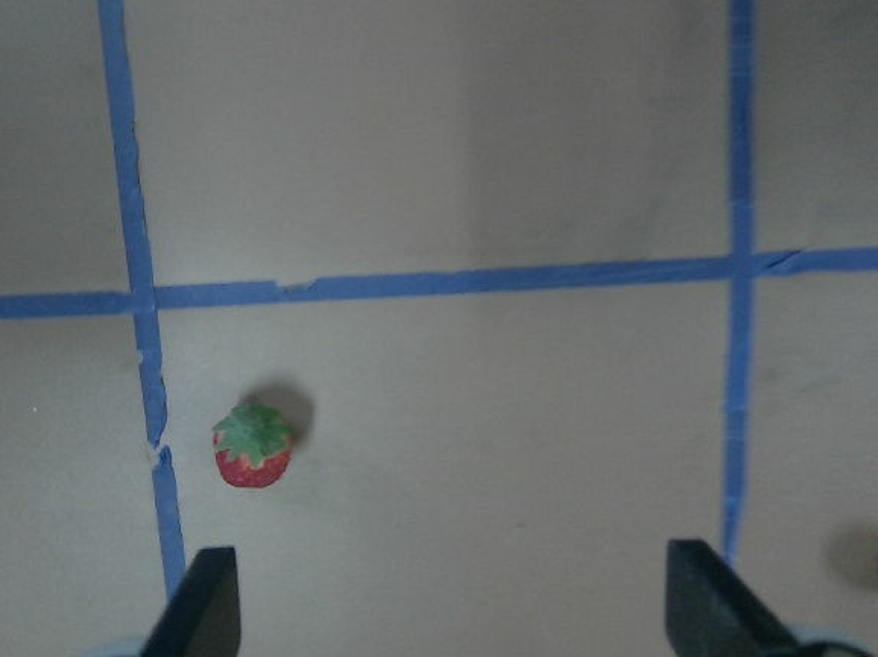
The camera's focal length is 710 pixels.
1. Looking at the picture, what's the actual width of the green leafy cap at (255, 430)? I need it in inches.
1.0 inches
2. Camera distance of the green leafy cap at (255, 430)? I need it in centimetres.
27.0 centimetres
